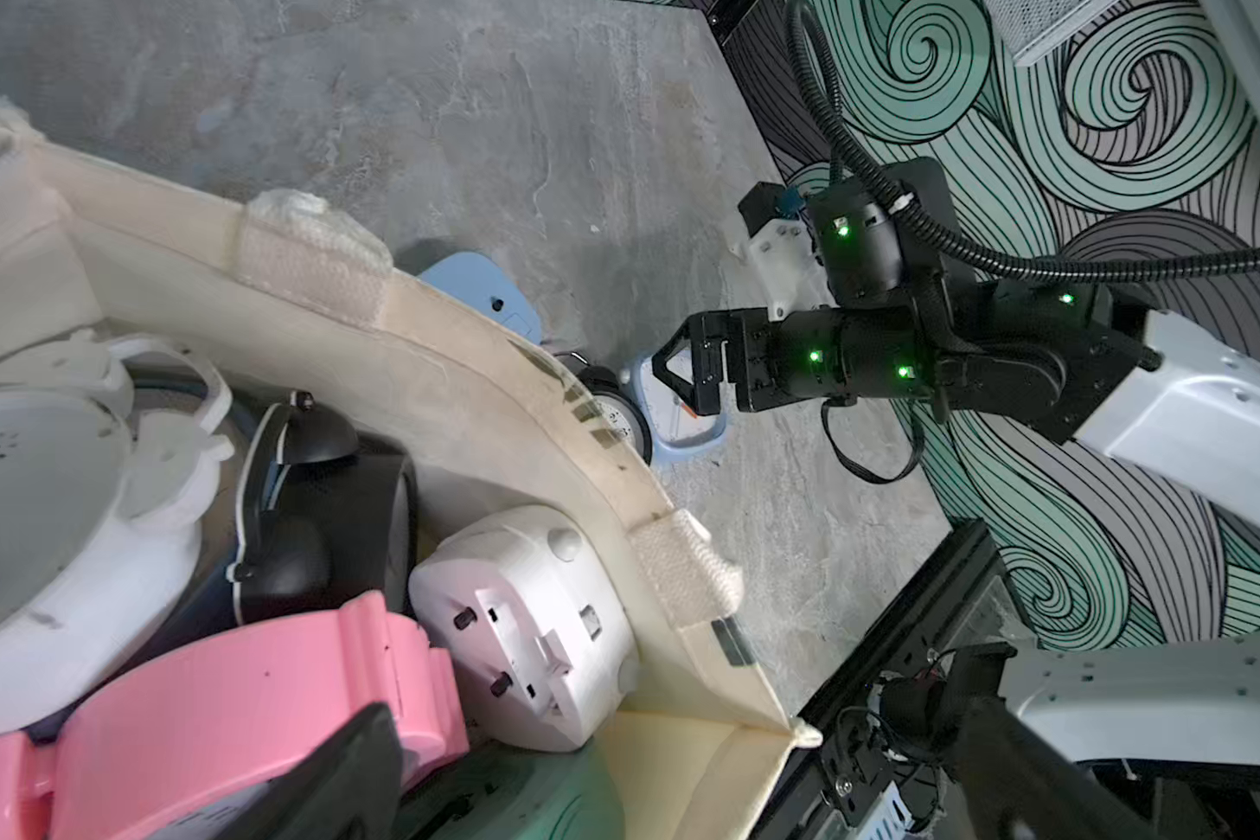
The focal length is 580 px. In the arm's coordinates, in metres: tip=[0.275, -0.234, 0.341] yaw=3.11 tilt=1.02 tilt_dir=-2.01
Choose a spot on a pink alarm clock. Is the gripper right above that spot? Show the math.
Pink alarm clock: at (169, 751)
Where the gripper would land: (445, 694)
Gap right in the image ~ -0.076 m
Gap up in the image ~ -0.011 m
Image right, in the arm's axes = (cos(yaw), sin(yaw)) = (cos(3.11), sin(3.11)) = (-1.000, 0.032)
Image up, in the arm's axes = (-sin(yaw), cos(yaw)) = (-0.032, -1.000)
Move = gap right * image right + gap up * image up = -0.076 * (-1.000, 0.032) + (-0.011) * (-0.032, -1.000) = (0.076, 0.009) m
Goal = tip + move = (0.275, -0.234) + (0.076, 0.009) = (0.351, -0.225) m
Length of the move = sqrt(0.076**2 + 0.009**2) = 0.077 m
Lined up (within 0.02 m)? 0.077 >= 0.02, so no
